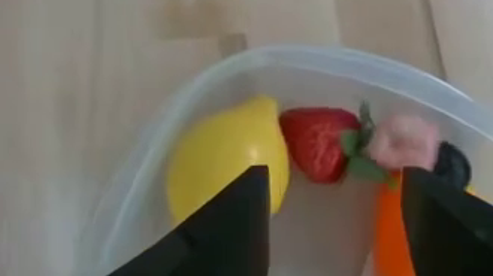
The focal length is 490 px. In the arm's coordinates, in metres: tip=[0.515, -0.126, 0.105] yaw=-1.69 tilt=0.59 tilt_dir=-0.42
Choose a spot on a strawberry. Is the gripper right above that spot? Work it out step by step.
Strawberry: at (317, 140)
Going straight down, the gripper lands at: (279, 196)
Gap right in the image ~ 0.010 m
Gap up in the image ~ 0.021 m
Image right, in the arm's axes = (cos(yaw), sin(yaw)) = (cos(-1.69), sin(-1.69)) = (-0.119, -0.993)
Image up, in the arm's axes = (-sin(yaw), cos(yaw)) = (0.993, -0.119)
Move = gap right * image right + gap up * image up = 0.010 * (-0.119, -0.993) + 0.021 * (0.993, -0.119) = (0.020, -0.012) m
Goal = tip + move = (0.515, -0.126) + (0.020, -0.012) = (0.535, -0.138) m
Distance to move = sqrt(0.020**2 + (-0.012)**2) = 0.023 m
Lined up (within 0.02 m)? 0.023 >= 0.02, so no
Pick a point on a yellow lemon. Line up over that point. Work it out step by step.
Yellow lemon: at (218, 160)
Going straight down, the gripper lands at: (279, 196)
Gap right in the image ~ -0.028 m
Gap up in the image ~ 0.012 m
Image right, in the arm's axes = (cos(yaw), sin(yaw)) = (cos(-1.69), sin(-1.69)) = (-0.119, -0.993)
Image up, in the arm's axes = (-sin(yaw), cos(yaw)) = (0.993, -0.119)
Move = gap right * image right + gap up * image up = -0.028 * (-0.119, -0.993) + 0.012 * (0.993, -0.119) = (0.015, 0.026) m
Goal = tip + move = (0.515, -0.126) + (0.015, 0.026) = (0.530, -0.100) m
Distance to move = sqrt(0.015**2 + 0.026**2) = 0.030 m
Lined up before moving (within 0.02 m)? 0.030 >= 0.02, so no
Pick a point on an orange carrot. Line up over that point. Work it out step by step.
Orange carrot: at (395, 270)
Going straight down, the gripper lands at: (279, 196)
Gap right in the image ~ 0.040 m
Gap up in the image ~ -0.027 m
Image right, in the arm's axes = (cos(yaw), sin(yaw)) = (cos(-1.69), sin(-1.69)) = (-0.119, -0.993)
Image up, in the arm's axes = (-sin(yaw), cos(yaw)) = (0.993, -0.119)
Move = gap right * image right + gap up * image up = 0.040 * (-0.119, -0.993) + (-0.027) * (0.993, -0.119) = (-0.032, -0.037) m
Goal = tip + move = (0.515, -0.126) + (-0.032, -0.037) = (0.483, -0.163) m
Distance to move = sqrt((-0.032)**2 + (-0.037)**2) = 0.049 m
Lined up before moving (within 0.02 m)? 0.049 >= 0.02, so no
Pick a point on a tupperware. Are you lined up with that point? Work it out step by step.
Tupperware: at (274, 58)
Going straight down, the gripper lands at: (279, 196)
Gap right in the image ~ -0.004 m
Gap up in the image ~ 0.060 m
Image right, in the arm's axes = (cos(yaw), sin(yaw)) = (cos(-1.69), sin(-1.69)) = (-0.119, -0.993)
Image up, in the arm's axes = (-sin(yaw), cos(yaw)) = (0.993, -0.119)
Move = gap right * image right + gap up * image up = -0.004 * (-0.119, -0.993) + 0.060 * (0.993, -0.119) = (0.060, -0.003) m
Goal = tip + move = (0.515, -0.126) + (0.060, -0.003) = (0.575, -0.129) m
Distance to move = sqrt(0.060**2 + (-0.003)**2) = 0.060 m
Lined up (within 0.02 m)? 0.060 >= 0.02, so no
